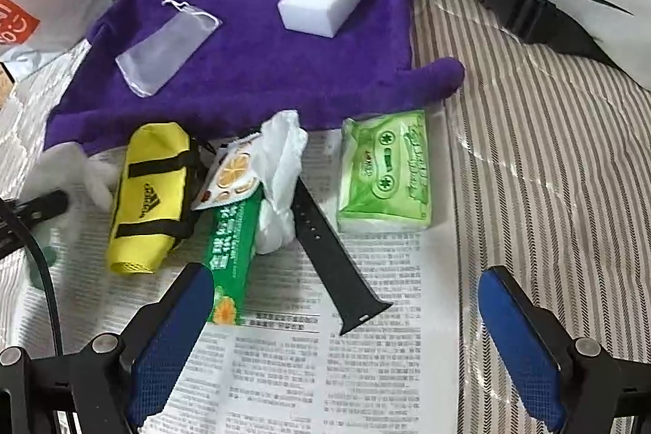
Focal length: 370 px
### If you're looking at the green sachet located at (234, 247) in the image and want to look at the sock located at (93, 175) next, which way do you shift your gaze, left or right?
left

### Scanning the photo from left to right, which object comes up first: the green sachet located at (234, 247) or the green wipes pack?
the green sachet

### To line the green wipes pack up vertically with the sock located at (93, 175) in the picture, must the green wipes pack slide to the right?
no

